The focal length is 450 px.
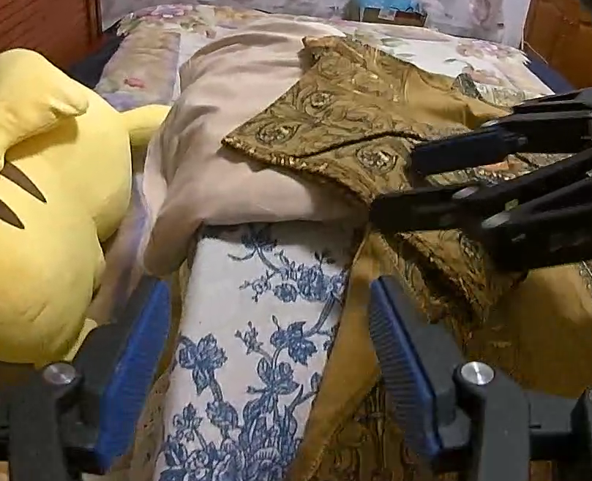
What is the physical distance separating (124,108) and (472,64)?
1.071 m

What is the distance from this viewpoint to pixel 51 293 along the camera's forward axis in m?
0.368

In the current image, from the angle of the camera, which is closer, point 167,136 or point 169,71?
point 167,136

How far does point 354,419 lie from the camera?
164mm

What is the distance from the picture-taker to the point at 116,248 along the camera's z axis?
1.736 feet

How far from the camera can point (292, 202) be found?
9.13 inches

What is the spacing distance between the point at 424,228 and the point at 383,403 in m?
0.071

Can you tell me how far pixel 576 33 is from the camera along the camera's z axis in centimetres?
167.6

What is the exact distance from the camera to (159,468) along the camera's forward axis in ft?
0.473

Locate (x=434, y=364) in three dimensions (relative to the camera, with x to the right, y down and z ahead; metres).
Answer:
(0.027, 0.025, 0.085)

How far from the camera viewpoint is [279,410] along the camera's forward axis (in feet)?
0.553

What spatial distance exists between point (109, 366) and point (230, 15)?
1.433 m

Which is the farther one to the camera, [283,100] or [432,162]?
[283,100]

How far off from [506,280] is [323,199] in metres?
0.106

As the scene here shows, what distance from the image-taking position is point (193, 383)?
0.559ft

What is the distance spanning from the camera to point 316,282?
0.220m

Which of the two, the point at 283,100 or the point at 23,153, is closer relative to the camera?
the point at 283,100

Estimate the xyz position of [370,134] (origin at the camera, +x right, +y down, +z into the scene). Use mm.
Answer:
(43, -60, 252)

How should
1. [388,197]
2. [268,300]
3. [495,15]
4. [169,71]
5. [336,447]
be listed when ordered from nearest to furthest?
[336,447] → [388,197] → [268,300] → [169,71] → [495,15]

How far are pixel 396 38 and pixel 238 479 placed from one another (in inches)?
56.91

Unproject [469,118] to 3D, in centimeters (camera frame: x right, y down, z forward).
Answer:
(14.7, -9.8, 35.0)

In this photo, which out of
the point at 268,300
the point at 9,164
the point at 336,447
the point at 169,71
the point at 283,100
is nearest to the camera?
the point at 336,447

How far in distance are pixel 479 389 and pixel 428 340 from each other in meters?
0.020
